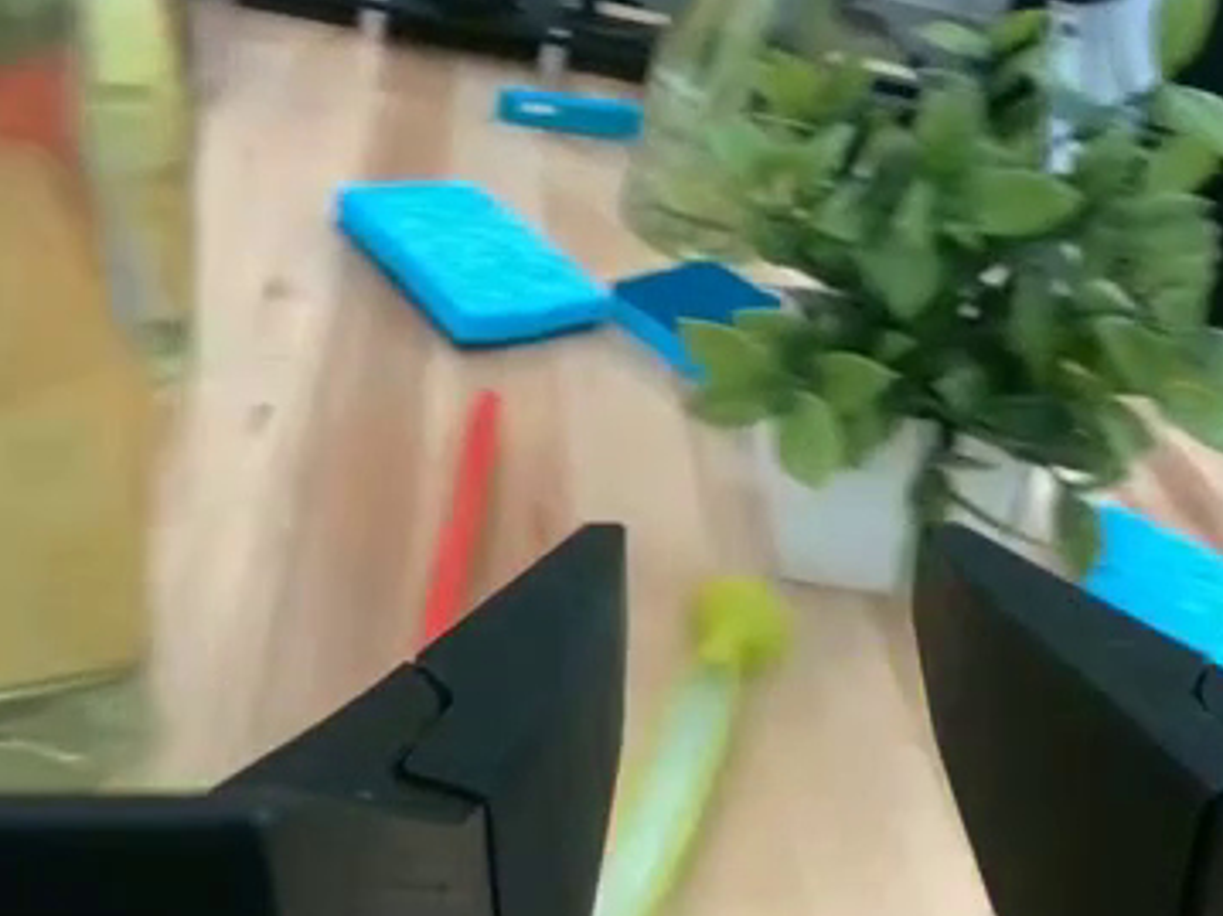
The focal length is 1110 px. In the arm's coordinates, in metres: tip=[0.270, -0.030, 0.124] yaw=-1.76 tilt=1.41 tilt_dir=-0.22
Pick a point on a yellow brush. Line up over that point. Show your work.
Yellow brush: pixel (689, 757)
Where the gripper would land: below the picture
Offset right in the picture ≈ 0.016 m
Offset up in the picture ≈ 0.095 m
Picture right, in the arm's axes = (cos(yaw), sin(yaw)) = (cos(-1.76), sin(-1.76)) = (-0.188, -0.982)
Picture up, in the arm's axes = (-sin(yaw), cos(yaw)) = (0.982, -0.188)
Move = offset right * picture right + offset up * picture up = 0.016 * (-0.188, -0.982) + 0.095 * (0.982, -0.188) = (0.090, -0.034) m
New position = tip + move = (0.270, -0.030) + (0.090, -0.034) = (0.360, -0.064) m
Length of the move = sqrt(0.090^2 + (-0.034)^2) = 0.096 m
Lined up before moving (within 0.02 m)? 0.096 >= 0.02, so no
